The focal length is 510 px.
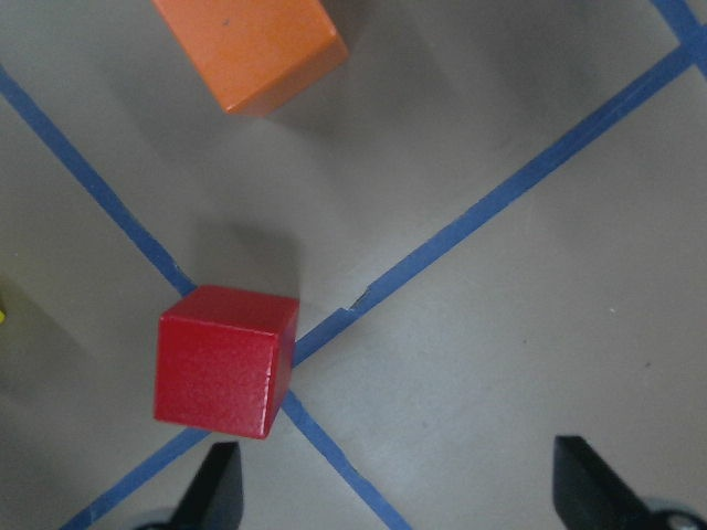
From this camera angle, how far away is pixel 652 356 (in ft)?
0.799

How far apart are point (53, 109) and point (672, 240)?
289mm

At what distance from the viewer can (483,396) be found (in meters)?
0.255

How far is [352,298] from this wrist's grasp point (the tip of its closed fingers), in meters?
0.098

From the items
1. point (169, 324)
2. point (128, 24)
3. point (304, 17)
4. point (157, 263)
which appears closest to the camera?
point (304, 17)

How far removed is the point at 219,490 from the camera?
122 millimetres

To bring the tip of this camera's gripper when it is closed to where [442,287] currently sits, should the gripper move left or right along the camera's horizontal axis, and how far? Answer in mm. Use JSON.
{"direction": "right", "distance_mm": 29}

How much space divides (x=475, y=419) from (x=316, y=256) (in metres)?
0.114

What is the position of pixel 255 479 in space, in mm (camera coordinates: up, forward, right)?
(-116, 277, -54)

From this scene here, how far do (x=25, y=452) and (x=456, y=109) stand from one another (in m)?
0.291

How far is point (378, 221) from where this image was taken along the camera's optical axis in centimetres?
23.8

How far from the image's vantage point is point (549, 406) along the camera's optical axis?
254 millimetres

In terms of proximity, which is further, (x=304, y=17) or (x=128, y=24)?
(x=128, y=24)

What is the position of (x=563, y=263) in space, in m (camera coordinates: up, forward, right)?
(0.001, 0.236, 0.096)

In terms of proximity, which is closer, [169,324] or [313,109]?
[169,324]

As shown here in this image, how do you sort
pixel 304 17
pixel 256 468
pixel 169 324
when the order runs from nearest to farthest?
pixel 304 17 → pixel 169 324 → pixel 256 468

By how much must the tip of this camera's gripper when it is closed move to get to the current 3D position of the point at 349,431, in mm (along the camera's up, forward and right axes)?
(-28, 105, -15)

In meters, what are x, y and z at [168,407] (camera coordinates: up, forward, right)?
(-0.060, 0.214, -0.078)

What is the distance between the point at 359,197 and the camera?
0.775 feet

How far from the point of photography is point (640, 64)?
0.214 metres

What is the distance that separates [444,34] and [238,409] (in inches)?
7.05

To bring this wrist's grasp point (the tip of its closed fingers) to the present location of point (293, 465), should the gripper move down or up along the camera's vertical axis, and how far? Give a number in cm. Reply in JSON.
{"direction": "down", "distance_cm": 4.9}

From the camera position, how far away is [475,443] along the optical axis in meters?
0.261

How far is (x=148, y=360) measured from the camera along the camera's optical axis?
26.5cm

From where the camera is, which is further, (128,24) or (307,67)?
(128,24)

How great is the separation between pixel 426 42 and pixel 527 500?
231 millimetres

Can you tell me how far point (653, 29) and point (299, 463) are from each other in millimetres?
261
